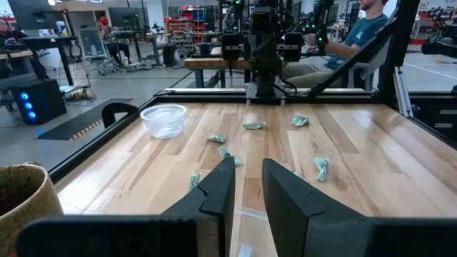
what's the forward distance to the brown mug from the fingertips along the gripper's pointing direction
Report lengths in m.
Still 0.06m.
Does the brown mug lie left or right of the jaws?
It's left for the brown mug.
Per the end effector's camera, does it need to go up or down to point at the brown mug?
That's a move down.
